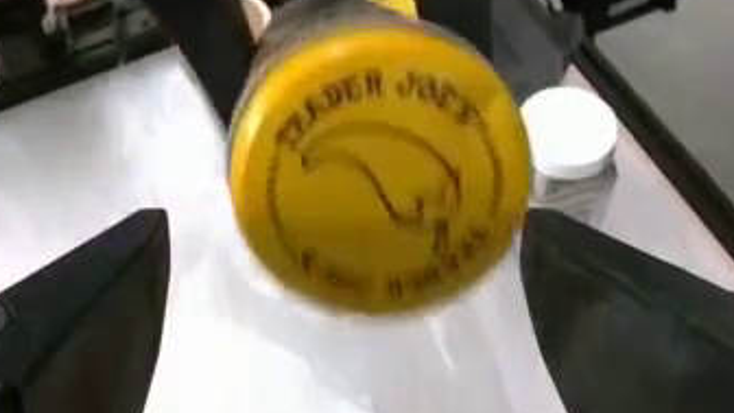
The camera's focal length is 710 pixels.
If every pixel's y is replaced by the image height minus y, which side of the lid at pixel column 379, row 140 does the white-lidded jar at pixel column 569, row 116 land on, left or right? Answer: right
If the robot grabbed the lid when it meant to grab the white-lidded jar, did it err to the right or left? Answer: left
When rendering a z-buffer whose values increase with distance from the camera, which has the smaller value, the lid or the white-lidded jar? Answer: the lid
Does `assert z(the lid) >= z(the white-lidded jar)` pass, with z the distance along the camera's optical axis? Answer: no
